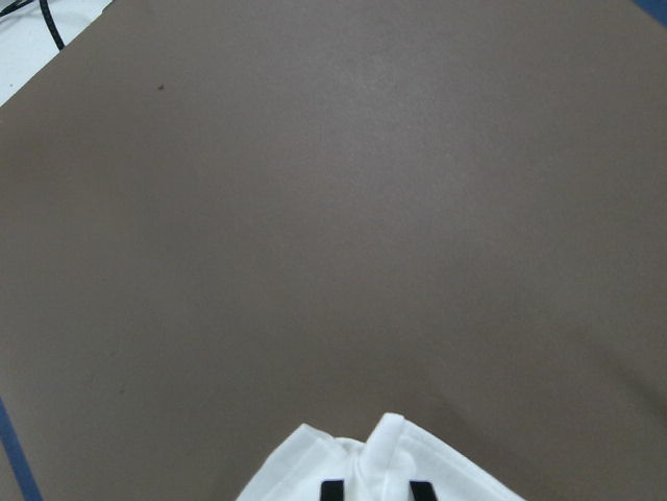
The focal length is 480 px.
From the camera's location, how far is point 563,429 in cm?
19.8

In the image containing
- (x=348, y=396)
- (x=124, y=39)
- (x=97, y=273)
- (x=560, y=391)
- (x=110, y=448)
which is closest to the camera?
(x=560, y=391)

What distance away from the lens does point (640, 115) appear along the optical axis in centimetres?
21.6

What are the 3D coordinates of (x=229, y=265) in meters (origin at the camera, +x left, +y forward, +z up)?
(0.055, 0.254, -0.009)

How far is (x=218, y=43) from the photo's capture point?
286 millimetres

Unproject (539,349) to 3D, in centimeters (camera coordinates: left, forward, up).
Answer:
(-8.8, 20.7, -4.3)

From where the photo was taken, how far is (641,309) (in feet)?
0.66

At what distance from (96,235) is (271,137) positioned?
0.12m

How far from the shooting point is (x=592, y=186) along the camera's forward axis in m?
0.22

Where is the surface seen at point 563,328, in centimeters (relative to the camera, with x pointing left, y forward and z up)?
(-9.8, 20.7, -3.4)

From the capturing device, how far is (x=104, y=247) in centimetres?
27.7

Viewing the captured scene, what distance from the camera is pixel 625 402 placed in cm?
19.5

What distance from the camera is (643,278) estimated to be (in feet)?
0.67

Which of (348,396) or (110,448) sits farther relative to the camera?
(110,448)

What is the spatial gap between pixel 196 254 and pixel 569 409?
193 millimetres

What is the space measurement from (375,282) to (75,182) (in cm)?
19.5

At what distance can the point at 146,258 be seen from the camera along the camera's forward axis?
26.8 centimetres

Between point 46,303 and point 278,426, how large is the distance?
0.520 feet

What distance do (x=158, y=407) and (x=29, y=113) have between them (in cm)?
21.2

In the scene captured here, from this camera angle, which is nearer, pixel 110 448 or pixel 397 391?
pixel 397 391

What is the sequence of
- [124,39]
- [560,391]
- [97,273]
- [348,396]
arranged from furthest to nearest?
1. [124,39]
2. [97,273]
3. [348,396]
4. [560,391]

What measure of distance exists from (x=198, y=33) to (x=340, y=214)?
0.15m

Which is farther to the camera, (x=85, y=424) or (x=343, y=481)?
(x=85, y=424)
